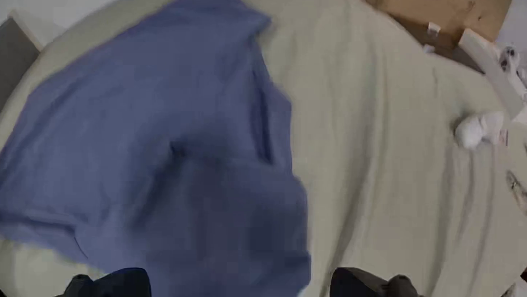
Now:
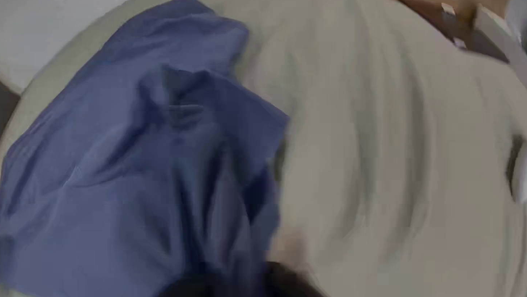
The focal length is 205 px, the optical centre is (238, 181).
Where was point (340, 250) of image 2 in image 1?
[305, 125]
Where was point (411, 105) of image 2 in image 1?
[364, 66]
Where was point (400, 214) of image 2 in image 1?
[345, 115]
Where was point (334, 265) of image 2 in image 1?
[301, 132]
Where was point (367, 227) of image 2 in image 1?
[322, 117]
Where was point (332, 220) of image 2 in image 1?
[301, 111]
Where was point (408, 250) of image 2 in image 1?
[351, 134]
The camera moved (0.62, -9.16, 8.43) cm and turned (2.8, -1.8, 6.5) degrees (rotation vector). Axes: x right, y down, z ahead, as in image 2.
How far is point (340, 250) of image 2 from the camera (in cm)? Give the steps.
Same point in image 1: (305, 125)
Lens distortion: too large to triangulate
Estimated depth ≈ 10.5 cm
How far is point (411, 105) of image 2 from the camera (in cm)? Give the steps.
Same point in image 1: (364, 66)
Lens distortion: too large to triangulate
Estimated depth ≈ 12.5 cm
